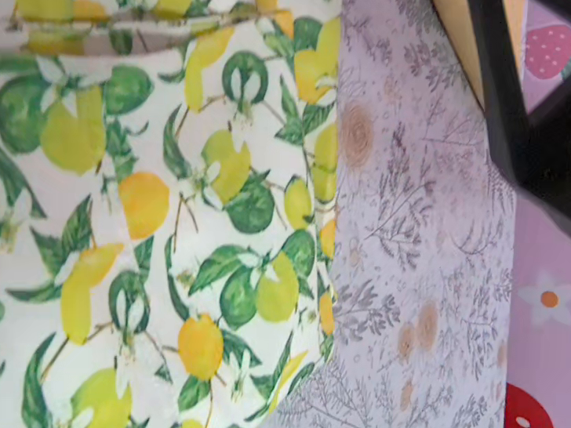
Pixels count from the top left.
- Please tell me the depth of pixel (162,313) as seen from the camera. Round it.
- Roughly 7 in.
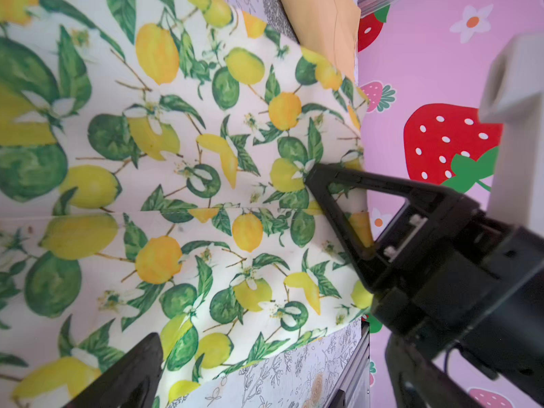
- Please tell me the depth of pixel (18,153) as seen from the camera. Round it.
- Roughly 3 in.
